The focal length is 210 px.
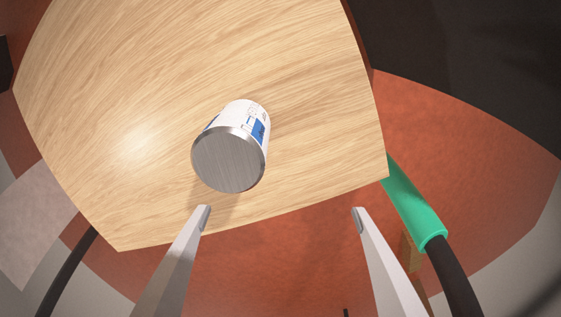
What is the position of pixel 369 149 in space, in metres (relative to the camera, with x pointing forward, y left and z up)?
(0.307, -0.136, 0.014)

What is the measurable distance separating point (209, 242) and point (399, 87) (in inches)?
74.75

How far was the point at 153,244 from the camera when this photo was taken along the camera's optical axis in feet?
1.44

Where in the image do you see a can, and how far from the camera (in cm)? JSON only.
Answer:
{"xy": [233, 148], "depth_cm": 18.5}

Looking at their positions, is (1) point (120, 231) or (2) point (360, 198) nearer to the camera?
(1) point (120, 231)

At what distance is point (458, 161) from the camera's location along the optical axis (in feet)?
4.30

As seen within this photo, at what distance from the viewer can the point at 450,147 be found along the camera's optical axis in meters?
1.25

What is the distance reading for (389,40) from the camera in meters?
0.68

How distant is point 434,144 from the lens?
1244 mm

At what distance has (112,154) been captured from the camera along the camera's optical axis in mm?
315

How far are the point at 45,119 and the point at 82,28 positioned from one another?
256 millimetres

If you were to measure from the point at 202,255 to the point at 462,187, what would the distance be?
2.56 meters

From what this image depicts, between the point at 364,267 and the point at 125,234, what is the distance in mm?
2211

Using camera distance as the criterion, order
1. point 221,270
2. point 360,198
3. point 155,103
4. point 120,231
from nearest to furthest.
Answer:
point 155,103 < point 120,231 < point 360,198 < point 221,270

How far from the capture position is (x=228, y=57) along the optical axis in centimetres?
24.5

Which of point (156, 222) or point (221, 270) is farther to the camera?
point (221, 270)

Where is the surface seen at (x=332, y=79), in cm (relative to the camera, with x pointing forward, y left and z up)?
(25.8, -6.7, 10.2)

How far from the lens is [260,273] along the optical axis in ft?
6.46
